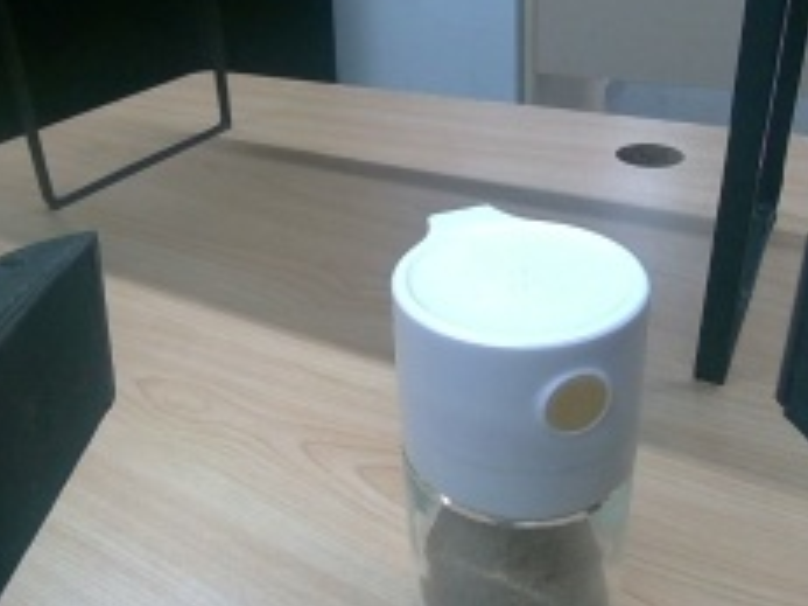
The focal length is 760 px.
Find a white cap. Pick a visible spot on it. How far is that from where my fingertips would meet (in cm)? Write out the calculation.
Where the fingertips would meet: pixel (437, 258), depth ≈ 11.2 cm
White cap: pixel (522, 408), depth ≈ 19.4 cm
Forward = object depth - fingertip depth = 19.4 - 11.2 = 8.2 cm
Right of the fingertips ≈ 2.8 cm
Down from the fingertips ≈ 4.3 cm
Straight-line distance = sqrt(forward^2 + right^2 + down^2) = sqrt(8.2^2 + 2.8^2 + 4.3^2) = 9.7 cm
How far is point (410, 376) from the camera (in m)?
0.210
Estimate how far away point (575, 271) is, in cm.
20.9
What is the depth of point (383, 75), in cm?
233.5
